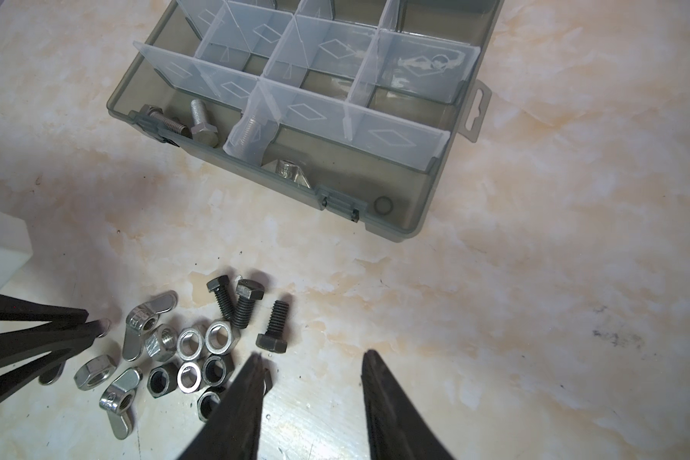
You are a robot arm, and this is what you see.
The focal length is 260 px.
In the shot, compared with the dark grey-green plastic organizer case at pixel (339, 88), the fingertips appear lower.
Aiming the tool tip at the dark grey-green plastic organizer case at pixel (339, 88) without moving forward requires 29 millimeters right and 80 millimeters up.
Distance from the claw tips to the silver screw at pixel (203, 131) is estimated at 223 millimeters.
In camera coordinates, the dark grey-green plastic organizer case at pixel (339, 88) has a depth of 253 millimeters.
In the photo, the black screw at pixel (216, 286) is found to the left of the gripper.
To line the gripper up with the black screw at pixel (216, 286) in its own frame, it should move 77 millimeters left and 54 millimeters down.
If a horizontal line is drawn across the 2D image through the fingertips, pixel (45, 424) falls below it.
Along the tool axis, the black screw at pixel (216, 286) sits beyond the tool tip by 105 millimeters.
